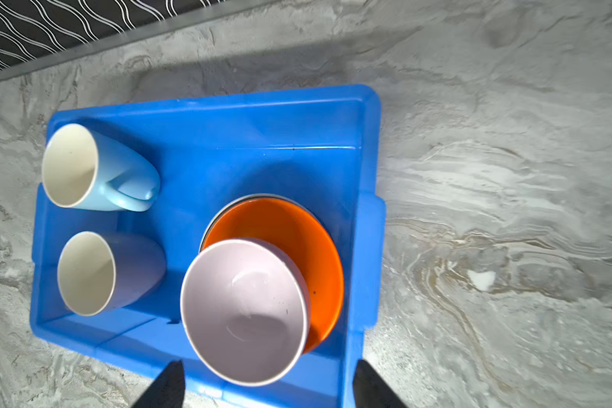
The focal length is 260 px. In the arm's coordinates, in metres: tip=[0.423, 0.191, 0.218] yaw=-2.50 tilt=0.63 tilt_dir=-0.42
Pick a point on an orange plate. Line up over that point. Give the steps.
Orange plate: pixel (315, 250)
Where the gripper would land: (322, 295)
Offset right in the picture ≈ -0.006 m
Offset up in the picture ≈ 0.040 m
Picture right, in the arm's axes = (cos(yaw), sin(yaw)) = (cos(-2.50), sin(-2.50)) = (-0.801, -0.598)
Picture up, in the arm's axes = (-sin(yaw), cos(yaw)) = (0.598, -0.801)
Move = offset right × picture right + offset up × picture up = -0.006 × (-0.801, -0.598) + 0.040 × (0.598, -0.801) = (0.029, -0.028) m
Target = tip + move = (0.423, 0.191) + (0.029, -0.028) = (0.452, 0.163) m
Distance to move = √(0.029² + (-0.028)²) = 0.040 m
Lined up before moving (within 0.02 m)? 0.040 ≥ 0.02, so no
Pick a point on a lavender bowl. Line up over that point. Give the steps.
Lavender bowl: pixel (247, 312)
Where the gripper would land: (322, 295)
Offset right in the picture ≈ -0.077 m
Offset up in the picture ≈ -0.019 m
Picture right, in the arm's axes = (cos(yaw), sin(yaw)) = (cos(-2.50), sin(-2.50)) = (-0.801, -0.598)
Picture up, in the arm's axes = (-sin(yaw), cos(yaw)) = (0.598, -0.801)
Move = offset right × picture right + offset up × picture up = -0.077 × (-0.801, -0.598) + (-0.019) × (0.598, -0.801) = (0.050, 0.061) m
Target = tip + move = (0.423, 0.191) + (0.050, 0.061) = (0.473, 0.252) m
Distance to move = √(0.050² + 0.061²) = 0.079 m
Lined up before moving (within 0.02 m)? 0.079 ≥ 0.02, so no
